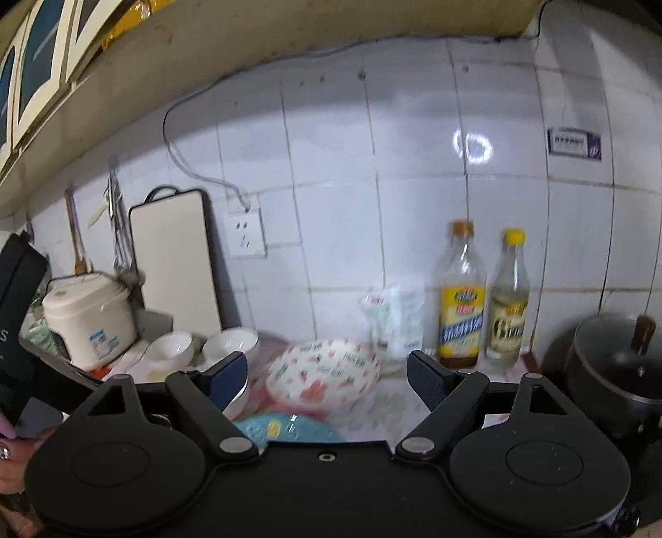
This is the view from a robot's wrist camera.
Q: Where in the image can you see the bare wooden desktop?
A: I don't see the bare wooden desktop anywhere in the frame.
Q: How far would I have to move to get from the tiled wall seen at (372, 206) to the surface at (480, 129) in a straight line, in inches? Use a full sentence.
A: As the crow flies, the tiled wall seen at (372, 206) to the surface at (480, 129) is 9.1 inches.
Q: Work out how far the surface at (531, 387) is from the camera's viewpoint. Give it in inches. Use a full sentence.
A: Along the camera's viewing axis, the surface at (531, 387) is 2.9 inches out.
